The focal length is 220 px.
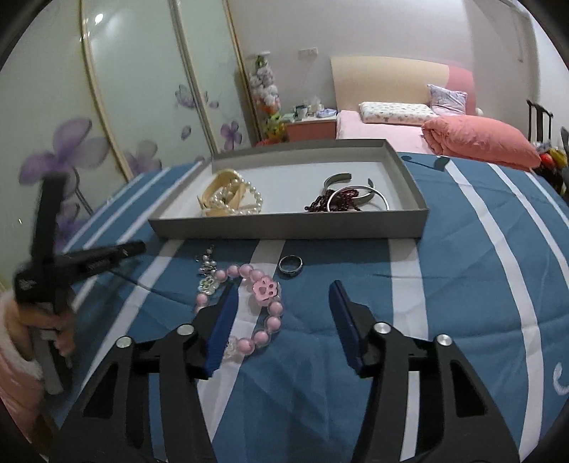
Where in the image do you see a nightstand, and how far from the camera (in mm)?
(312, 125), 1730 mm

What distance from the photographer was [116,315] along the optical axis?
176 millimetres

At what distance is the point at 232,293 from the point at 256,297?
0.058 meters

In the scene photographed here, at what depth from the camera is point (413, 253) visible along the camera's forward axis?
6.91 inches

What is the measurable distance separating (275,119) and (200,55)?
3.110ft

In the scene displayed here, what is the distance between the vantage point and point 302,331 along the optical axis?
0.145 metres

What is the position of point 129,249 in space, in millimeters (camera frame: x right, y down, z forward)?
(-176, 21, 204)

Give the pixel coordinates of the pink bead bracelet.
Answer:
(262, 301)

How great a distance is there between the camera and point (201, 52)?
1174 mm

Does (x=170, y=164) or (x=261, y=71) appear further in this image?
(x=261, y=71)

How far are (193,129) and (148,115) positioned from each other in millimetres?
415

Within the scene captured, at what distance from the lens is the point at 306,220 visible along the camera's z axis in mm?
197

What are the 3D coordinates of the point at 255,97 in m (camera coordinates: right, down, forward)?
(-0.285, -1.290, 1.837)

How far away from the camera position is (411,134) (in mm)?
1208

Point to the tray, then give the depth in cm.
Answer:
(284, 228), 21.0 cm

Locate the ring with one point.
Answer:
(290, 264)

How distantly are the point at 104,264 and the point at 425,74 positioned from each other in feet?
7.691

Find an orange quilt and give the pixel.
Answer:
(479, 142)

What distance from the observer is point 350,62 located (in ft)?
4.860

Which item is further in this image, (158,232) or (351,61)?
(351,61)

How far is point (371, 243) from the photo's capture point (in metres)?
0.195

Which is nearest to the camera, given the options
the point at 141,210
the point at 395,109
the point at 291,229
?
the point at 291,229
